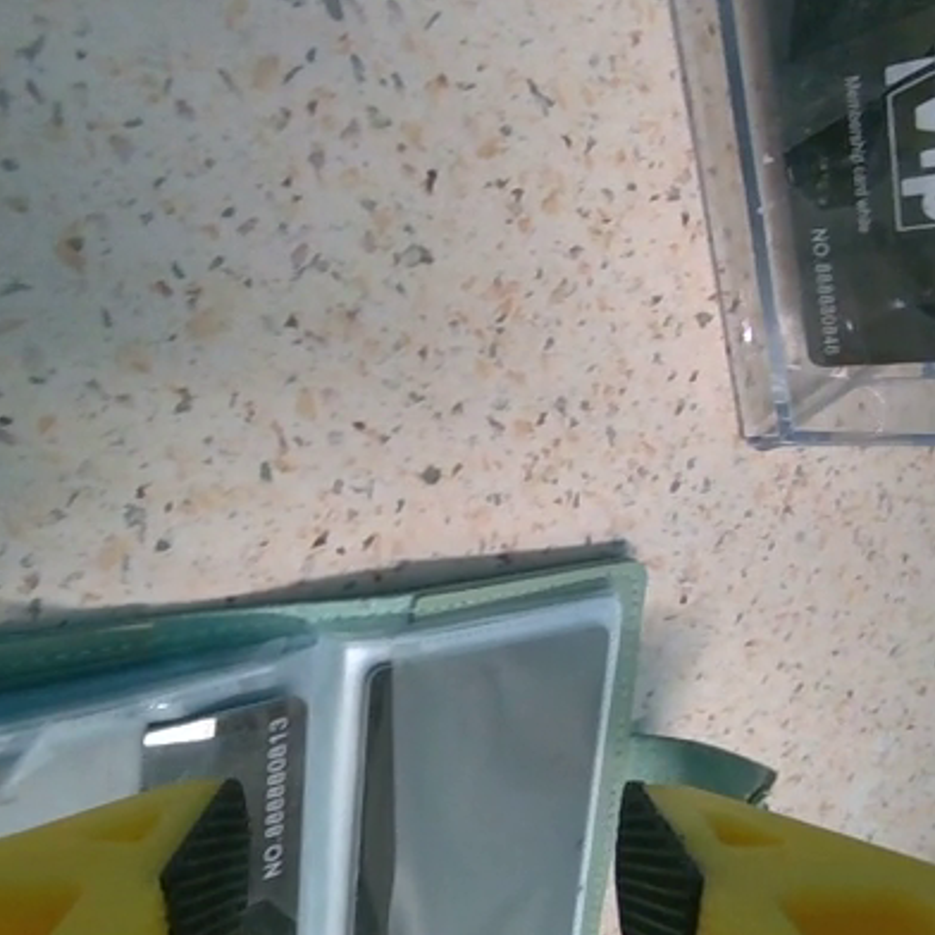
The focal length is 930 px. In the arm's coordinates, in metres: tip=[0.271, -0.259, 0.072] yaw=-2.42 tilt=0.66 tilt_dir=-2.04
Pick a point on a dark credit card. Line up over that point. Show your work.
Dark credit card: at (883, 5)
Where the gripper would land: (223, 653)
Offset right in the picture ≈ 0.122 m
Offset up in the picture ≈ 0.099 m
Picture right, in the arm's axes = (cos(yaw), sin(yaw)) = (cos(-2.42), sin(-2.42)) = (-0.751, -0.661)
Picture up, in the arm's axes = (-sin(yaw), cos(yaw)) = (0.661, -0.751)
Move = offset right · picture right + offset up · picture up = 0.122 · (-0.751, -0.661) + 0.099 · (0.661, -0.751) = (-0.026, -0.155) m
Goal = tip + move = (0.271, -0.259) + (-0.026, -0.155) = (0.245, -0.414) m
Length of the move = √((-0.026)² + (-0.155)²) = 0.157 m
Lined up before moving (within 0.02 m)? 0.157 ≥ 0.02, so no
